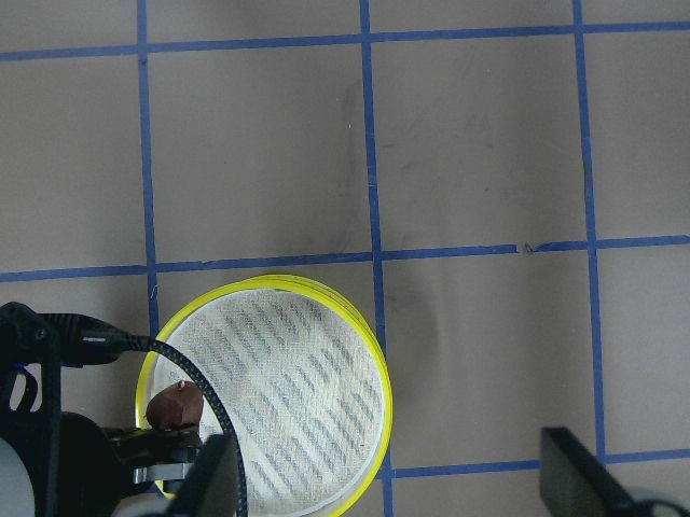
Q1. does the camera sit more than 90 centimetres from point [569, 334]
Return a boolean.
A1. false

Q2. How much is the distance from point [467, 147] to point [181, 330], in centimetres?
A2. about 35.1 centimetres

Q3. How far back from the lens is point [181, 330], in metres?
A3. about 0.447 metres

